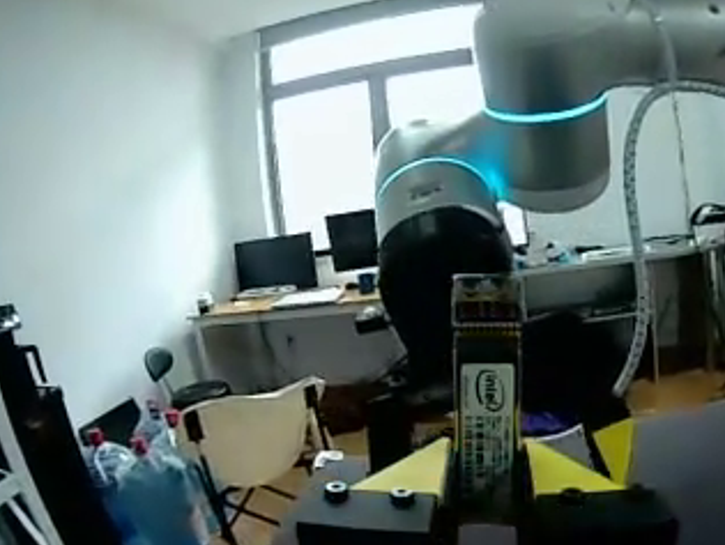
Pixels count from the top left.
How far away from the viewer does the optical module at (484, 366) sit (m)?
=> 0.114 m
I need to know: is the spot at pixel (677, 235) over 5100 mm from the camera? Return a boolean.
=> false
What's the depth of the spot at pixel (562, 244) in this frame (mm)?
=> 2670 mm
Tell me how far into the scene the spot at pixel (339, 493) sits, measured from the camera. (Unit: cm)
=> 9.6 cm
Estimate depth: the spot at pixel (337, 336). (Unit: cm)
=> 321.6 cm
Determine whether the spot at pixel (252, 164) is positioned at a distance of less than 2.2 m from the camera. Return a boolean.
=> false
